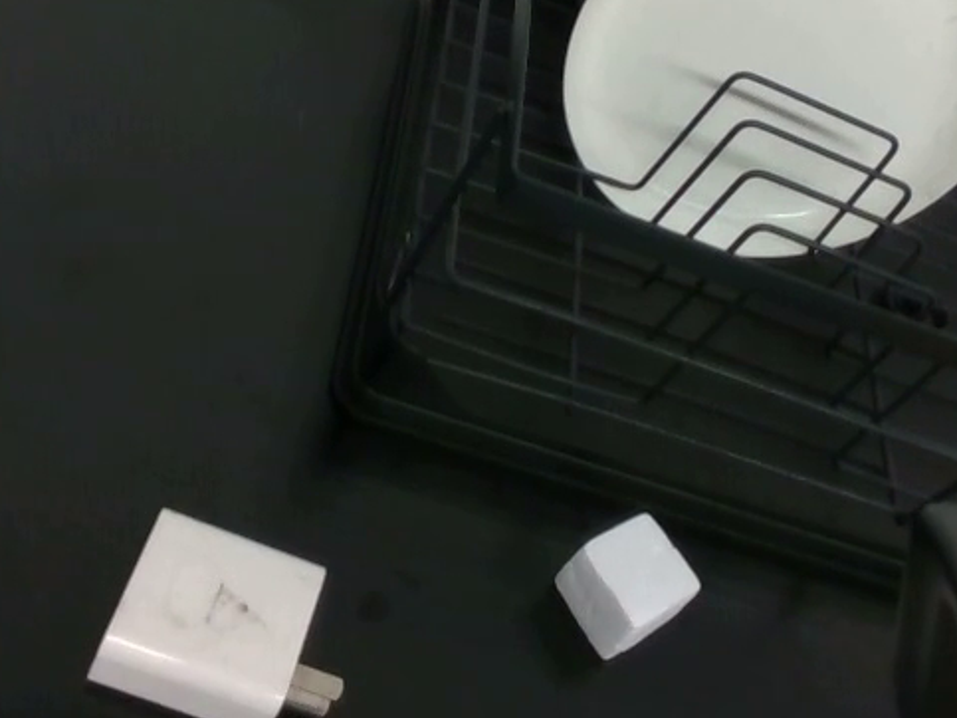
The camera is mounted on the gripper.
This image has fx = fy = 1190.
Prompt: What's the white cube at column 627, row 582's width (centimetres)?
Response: 4.4 centimetres.

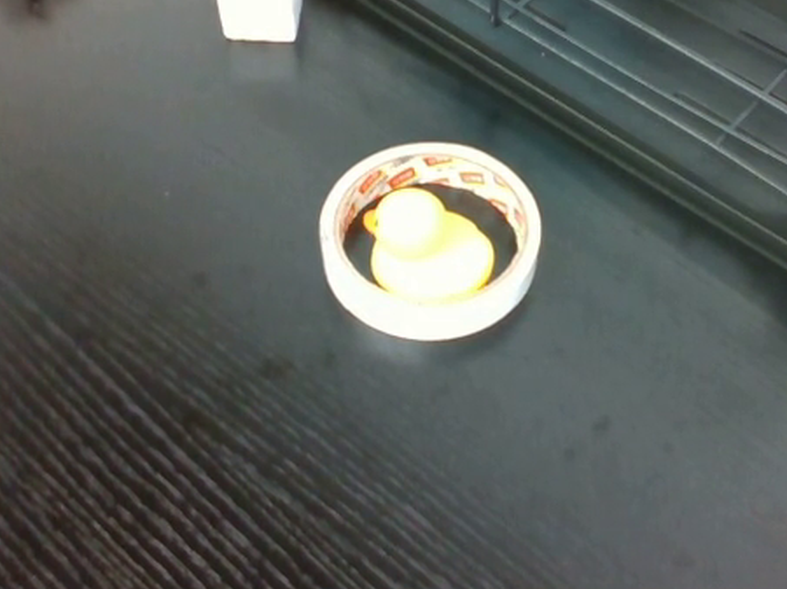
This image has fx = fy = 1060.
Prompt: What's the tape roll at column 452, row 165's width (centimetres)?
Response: 9.2 centimetres.

